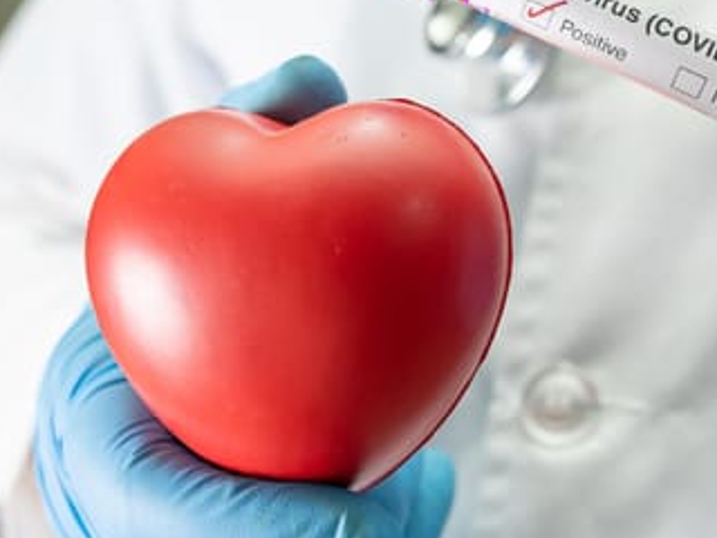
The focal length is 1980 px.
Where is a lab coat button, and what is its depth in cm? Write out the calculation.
Pixel: (559, 406)
Opposite edges: (543, 444), (576, 368)
Span in the image = √((576 − 543)² + (444 − 368)²) = 83 px
True span ≈ 1.7 cm
Depth = focal length × true span / span in the image = 1980 × 1.7 / 83 = 40.6 cm
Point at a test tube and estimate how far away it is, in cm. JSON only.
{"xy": [608, 28], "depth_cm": 34.1}
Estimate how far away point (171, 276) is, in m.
0.33
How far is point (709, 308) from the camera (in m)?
0.40
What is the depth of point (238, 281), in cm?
32.4
